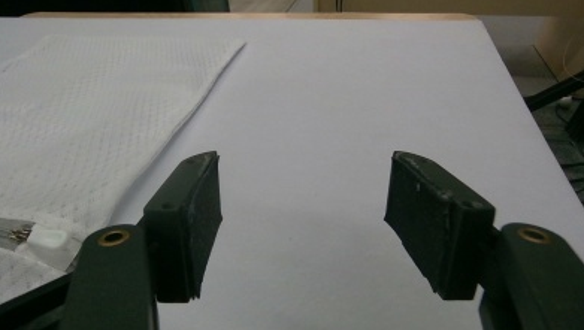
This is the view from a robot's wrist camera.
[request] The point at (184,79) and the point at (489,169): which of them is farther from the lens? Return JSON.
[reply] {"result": "point at (184,79)"}
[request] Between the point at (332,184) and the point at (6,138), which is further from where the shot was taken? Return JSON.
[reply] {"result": "point at (6,138)"}
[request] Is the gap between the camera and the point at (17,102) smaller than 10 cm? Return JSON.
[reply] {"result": false}
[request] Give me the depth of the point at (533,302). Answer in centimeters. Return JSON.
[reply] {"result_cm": 5.6}
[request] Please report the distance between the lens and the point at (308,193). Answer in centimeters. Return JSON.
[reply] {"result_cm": 20.0}
